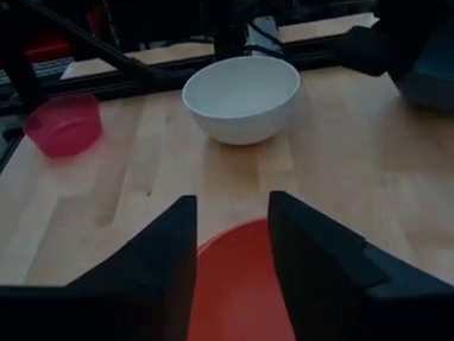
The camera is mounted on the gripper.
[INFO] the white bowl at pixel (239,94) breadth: 141 mm
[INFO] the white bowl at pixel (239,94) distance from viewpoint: 555 mm
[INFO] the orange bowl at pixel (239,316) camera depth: 306 mm
